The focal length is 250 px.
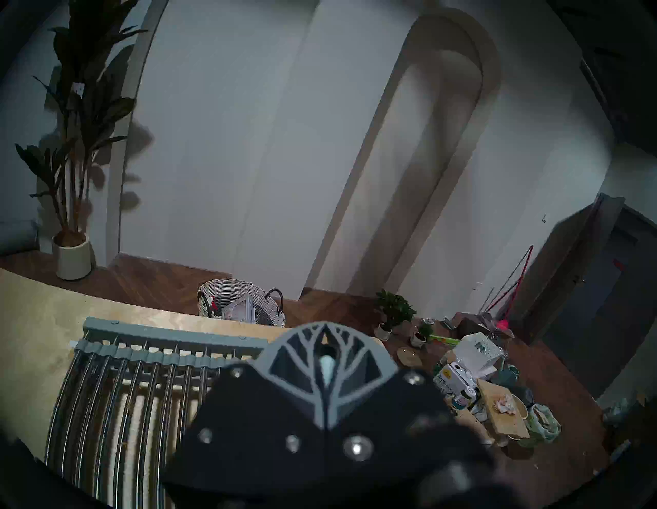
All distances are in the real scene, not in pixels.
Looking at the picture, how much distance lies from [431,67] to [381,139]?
0.584 m

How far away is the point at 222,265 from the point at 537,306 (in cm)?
384.4

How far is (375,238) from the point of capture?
1987mm

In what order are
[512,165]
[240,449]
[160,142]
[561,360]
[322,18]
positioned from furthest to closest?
[561,360]
[512,165]
[160,142]
[322,18]
[240,449]

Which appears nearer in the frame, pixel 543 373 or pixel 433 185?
pixel 433 185

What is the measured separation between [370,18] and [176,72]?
41.95 inches

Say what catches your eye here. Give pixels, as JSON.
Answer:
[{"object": "knife", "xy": [327, 368]}]

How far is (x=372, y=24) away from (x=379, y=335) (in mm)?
1921

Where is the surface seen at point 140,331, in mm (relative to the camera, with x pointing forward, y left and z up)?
(254, 206, -87)

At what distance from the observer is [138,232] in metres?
1.501

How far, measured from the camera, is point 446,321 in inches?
92.59

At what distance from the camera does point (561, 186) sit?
228.5 centimetres

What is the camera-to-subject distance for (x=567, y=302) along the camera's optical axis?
251.9 cm

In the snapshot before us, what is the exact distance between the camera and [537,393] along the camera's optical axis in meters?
1.840

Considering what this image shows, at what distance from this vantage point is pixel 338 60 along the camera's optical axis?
1.170 metres

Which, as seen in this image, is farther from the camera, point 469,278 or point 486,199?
point 469,278

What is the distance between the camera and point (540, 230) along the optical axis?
2.502 metres

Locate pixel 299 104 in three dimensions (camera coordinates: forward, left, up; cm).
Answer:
(123.0, 13.5, 77.5)
